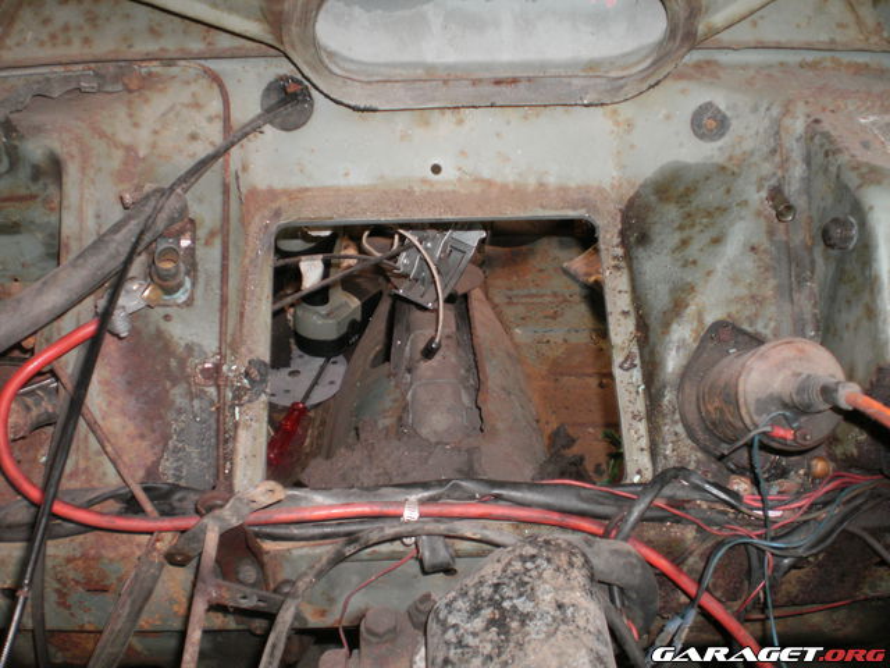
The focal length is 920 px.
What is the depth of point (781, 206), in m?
0.63
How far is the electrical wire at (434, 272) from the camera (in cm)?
79.0
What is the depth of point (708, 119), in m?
0.66
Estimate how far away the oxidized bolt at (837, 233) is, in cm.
61.0
